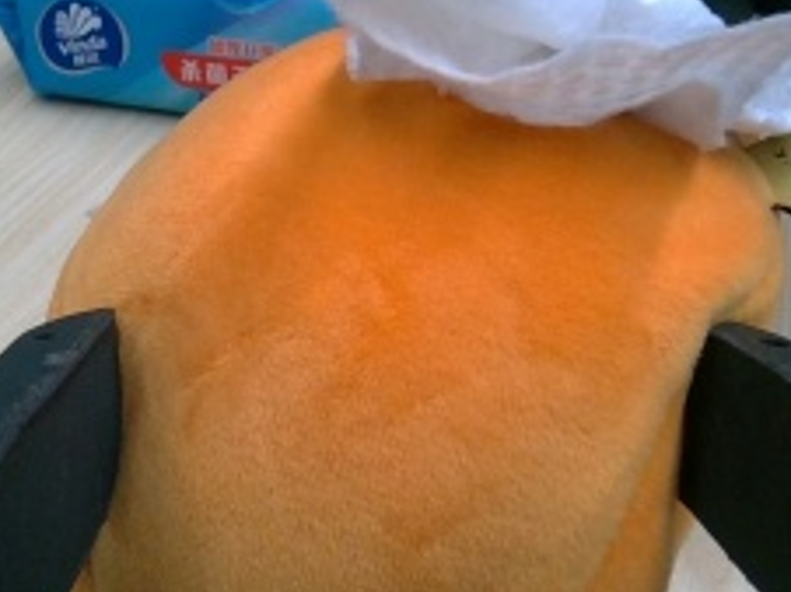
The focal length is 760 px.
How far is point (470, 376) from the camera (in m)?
0.077
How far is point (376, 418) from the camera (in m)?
0.078
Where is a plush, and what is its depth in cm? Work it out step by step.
Pixel: (418, 281)
Endpoints: (124, 344), (678, 505)
Size in pixels = √((678 - 124)² + (505 - 344)²) = 577 px
Real size ≈ 6.7 cm
Distance = focal length · real size / size in pixels = 760 · 6.7 / 577 = 8.8 cm
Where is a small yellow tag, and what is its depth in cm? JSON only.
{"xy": [778, 155], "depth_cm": 10.7}
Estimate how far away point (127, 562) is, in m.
0.085
